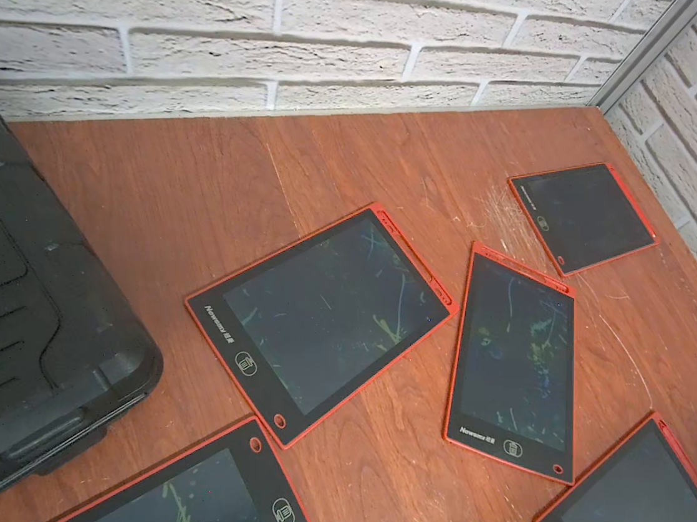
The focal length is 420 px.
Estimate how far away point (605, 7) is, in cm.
56.4
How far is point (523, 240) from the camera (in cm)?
52.4
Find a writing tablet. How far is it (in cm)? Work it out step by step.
Location: (307, 322)
Opposite edges: (232, 376), (408, 244)
Apparent span = sqrt((408 - 232)^2 + (376 - 244)^2) = 220 px
Real span: about 21.6 cm
Depth = focal length * real span / apparent span = 420 * 21.6 / 220 = 41.2 cm
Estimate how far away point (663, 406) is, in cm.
49.2
